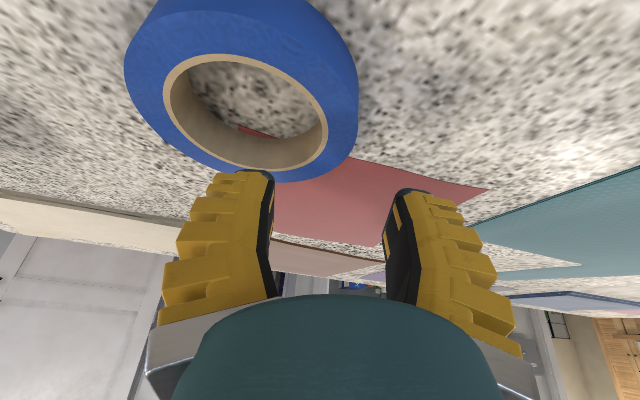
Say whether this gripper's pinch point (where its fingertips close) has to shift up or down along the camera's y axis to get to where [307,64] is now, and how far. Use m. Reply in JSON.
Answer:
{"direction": "up", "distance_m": 0.061}

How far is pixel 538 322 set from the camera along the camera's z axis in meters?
3.165

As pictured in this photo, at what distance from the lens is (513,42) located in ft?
0.359

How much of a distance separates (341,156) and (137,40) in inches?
4.05

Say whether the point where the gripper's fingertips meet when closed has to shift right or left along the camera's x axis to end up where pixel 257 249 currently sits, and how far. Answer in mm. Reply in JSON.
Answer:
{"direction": "left", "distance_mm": 24}

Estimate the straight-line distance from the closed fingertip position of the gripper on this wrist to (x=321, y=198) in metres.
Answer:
0.142

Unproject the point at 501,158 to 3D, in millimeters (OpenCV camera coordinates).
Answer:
(127, -29, 180)

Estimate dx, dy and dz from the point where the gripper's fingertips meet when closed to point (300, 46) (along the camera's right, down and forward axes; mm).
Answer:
(-12, -64, -25)

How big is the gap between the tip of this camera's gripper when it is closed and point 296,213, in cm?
18.6

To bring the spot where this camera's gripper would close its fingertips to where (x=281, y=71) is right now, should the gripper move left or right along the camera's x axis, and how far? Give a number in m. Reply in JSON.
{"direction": "left", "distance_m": 0.021}

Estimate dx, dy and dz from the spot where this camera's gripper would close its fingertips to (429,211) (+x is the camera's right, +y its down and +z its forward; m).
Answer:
(0.038, -0.004, -0.015)

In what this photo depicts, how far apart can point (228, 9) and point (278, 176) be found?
102 millimetres

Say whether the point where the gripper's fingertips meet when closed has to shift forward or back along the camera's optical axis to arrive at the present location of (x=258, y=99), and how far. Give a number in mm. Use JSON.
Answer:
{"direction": "forward", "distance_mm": 32}

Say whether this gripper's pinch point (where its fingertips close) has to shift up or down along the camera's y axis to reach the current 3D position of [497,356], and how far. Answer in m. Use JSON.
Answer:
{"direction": "down", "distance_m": 0.025}

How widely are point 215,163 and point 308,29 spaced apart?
0.342ft

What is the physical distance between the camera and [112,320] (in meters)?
1.805

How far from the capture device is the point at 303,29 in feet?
0.310

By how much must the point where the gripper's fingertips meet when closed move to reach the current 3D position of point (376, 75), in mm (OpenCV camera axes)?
(23, -71, 11)

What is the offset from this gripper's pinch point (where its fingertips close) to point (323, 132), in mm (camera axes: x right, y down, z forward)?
(-4, -44, 15)

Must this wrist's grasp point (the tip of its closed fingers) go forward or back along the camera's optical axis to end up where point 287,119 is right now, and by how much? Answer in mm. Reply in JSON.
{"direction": "forward", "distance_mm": 45}
